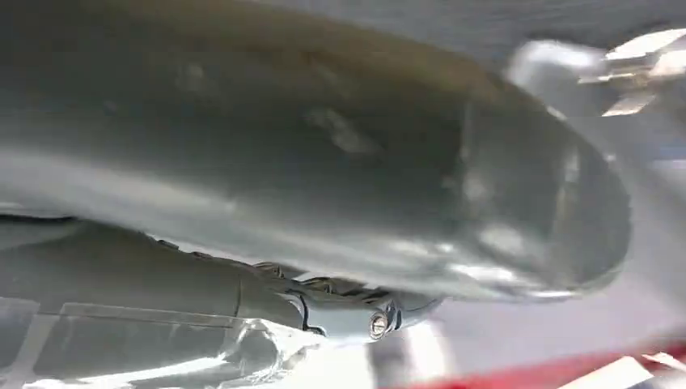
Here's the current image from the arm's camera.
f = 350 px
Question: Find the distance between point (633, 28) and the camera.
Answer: About 1084 millimetres.

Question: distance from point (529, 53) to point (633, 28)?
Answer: About 353 millimetres.

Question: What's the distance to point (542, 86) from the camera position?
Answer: About 1101 millimetres.

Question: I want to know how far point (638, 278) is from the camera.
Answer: About 738 millimetres.

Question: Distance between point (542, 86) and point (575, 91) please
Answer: About 126 millimetres.

